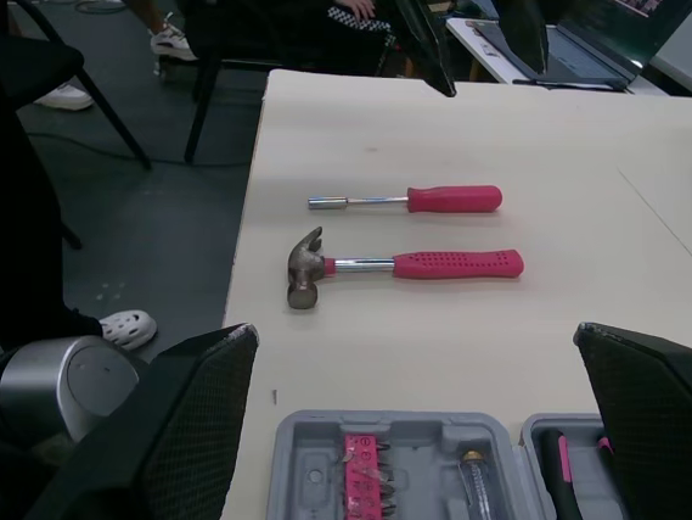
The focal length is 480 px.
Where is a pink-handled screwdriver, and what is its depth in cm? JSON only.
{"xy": [483, 197], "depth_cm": 41.9}
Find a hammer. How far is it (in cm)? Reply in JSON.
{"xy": [307, 267], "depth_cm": 34.4}
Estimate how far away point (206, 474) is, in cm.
7.3
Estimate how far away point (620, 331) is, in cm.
9.0
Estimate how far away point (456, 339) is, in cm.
31.7
